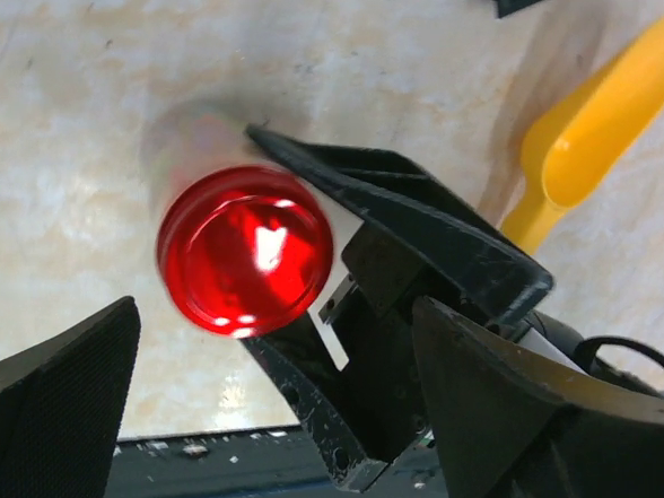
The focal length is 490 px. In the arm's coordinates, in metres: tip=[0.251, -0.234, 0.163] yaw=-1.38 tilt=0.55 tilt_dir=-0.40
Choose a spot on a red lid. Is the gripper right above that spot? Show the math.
Red lid: at (245, 243)
Spot straight below the gripper: (190, 177)
Error right in the image ≈ -0.002 m
Error up in the image ≈ 0.012 m (measured in the arm's xy plane; from this camera angle, the point appears below the landing spot)
Image right, in the arm's axes = (cos(yaw), sin(yaw)) = (cos(-1.38), sin(-1.38)) = (0.190, -0.982)
Image up, in the arm's axes = (-sin(yaw), cos(yaw)) = (0.982, 0.190)
Move = error right · image right + error up · image up = -0.002 · (0.190, -0.982) + 0.012 · (0.982, 0.190) = (0.011, 0.004) m
Target = tip + move = (0.251, -0.234) + (0.011, 0.004) = (0.262, -0.230) m
Length of the move = √(0.011² + 0.004²) = 0.012 m
Lined up (within 0.02 m)? 0.012 < 0.02, so yes
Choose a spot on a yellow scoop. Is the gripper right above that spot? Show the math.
Yellow scoop: at (578, 138)
Spot straight below the gripper: (190, 177)
Error right in the image ≈ 0.241 m
Error up in the image ≈ 0.017 m
Image right, in the arm's axes = (cos(yaw), sin(yaw)) = (cos(-1.38), sin(-1.38)) = (0.190, -0.982)
Image up, in the arm's axes = (-sin(yaw), cos(yaw)) = (0.982, 0.190)
Move = error right · image right + error up · image up = 0.241 · (0.190, -0.982) + 0.017 · (0.982, 0.190) = (0.062, -0.233) m
Target = tip + move = (0.251, -0.234) + (0.062, -0.233) = (0.313, -0.467) m
Length of the move = √(0.062² + (-0.233)²) = 0.241 m
Lined up (within 0.02 m)? 0.241 ≥ 0.02, so no
